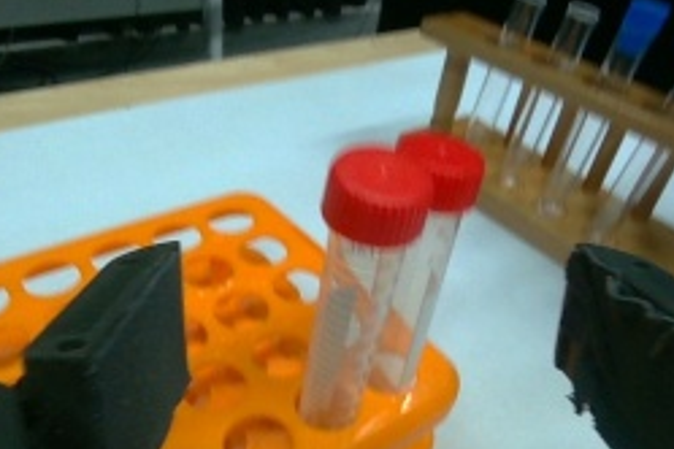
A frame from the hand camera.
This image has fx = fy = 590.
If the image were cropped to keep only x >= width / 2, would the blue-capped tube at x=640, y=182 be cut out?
no
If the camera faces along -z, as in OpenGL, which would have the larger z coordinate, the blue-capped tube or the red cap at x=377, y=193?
the red cap
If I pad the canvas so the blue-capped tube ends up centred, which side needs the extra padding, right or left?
right
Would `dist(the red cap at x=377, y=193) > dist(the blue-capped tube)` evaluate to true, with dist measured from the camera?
no
